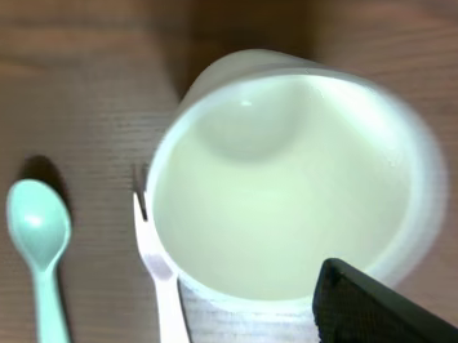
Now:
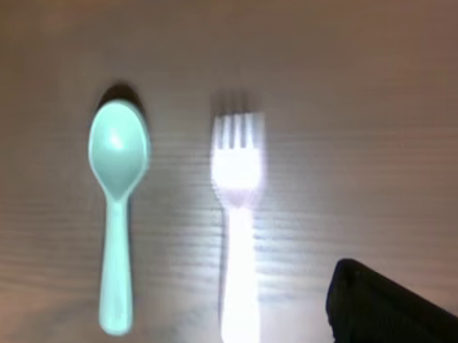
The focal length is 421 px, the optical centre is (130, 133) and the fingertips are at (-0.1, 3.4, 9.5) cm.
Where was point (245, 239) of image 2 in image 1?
[174, 304]
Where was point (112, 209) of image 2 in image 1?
[39, 278]
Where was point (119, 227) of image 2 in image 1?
[48, 294]
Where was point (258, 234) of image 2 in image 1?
[186, 296]
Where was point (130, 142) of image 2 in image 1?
[49, 215]
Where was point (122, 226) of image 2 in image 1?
[52, 293]
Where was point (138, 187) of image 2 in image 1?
[65, 255]
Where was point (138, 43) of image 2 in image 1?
[47, 115]
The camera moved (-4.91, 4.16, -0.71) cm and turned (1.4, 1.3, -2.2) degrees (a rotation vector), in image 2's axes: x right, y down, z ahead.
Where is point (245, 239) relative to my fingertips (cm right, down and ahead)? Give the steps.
In image 1: (174, 304)
Lens distortion: small
Corrected for the turn = (174, 304) rotated by (-1.4, -1.3, 2.2) degrees = (158, 317)
Parallax in x = 158 − 245 = -87 px
Pixels from centre = 158 − 130 = 28 px
Depth = (focal length × move right − pixels from centre × move ahead) / parallax = (421 × (-4.91) − 28 × (-0.71)) / (-87) = (-2067.11 − (-19.88)) / (-87) = -2047.23 / (-87) = 23.5 cm
Right of the camera = (x − centre x) × depth / focal length = (245 − 130) × 23.5 / 421 = 6.4 cm
Down from the camera = (y − centre y) × depth / focal length = (239 − 133) × 23.5 / 421 = 5.9 cm
Offset = (right, down, depth) − fingertips = (6.4, 5.9, 23.5) − (-0.1, 3.4, 9.5) = (6.5, 2.5, 14.0) cm
Between the fingers? no
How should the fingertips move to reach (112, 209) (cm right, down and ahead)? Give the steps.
In image 1: (39, 278)
Lens distortion: small
Corrected for the turn = (39, 278) rotated by (-1.4, -1.3, 2.2) degrees = (22, 287)
Parallax in x = 22 − 112 = -90 px
Pixels from centre = 22 − 130 = -108 px
Depth = (focal length × move right − pixels from centre × move ahead) / parallax = (421 × (-4.91) − (-108) × (-0.71)) / (-90) = (-2067.11 − 76.68) / (-90) = -2143.79 / (-90) = 23.8 cm
Right of the camera = (x − centre x) × depth / focal length = (112 − 130) × 23.8 / 421 = -1.0 cm
Down from the camera = (y − centre y) × depth / focal length = (209 − 133) × 23.8 / 421 = 4.3 cm
Offset = (right, down, depth) − fingertips = (-1.0, 4.3, 23.8) − (-0.1, 3.4, 9.5) = (-0.9, 0.9, 14.3) cm
Between the fingers? no
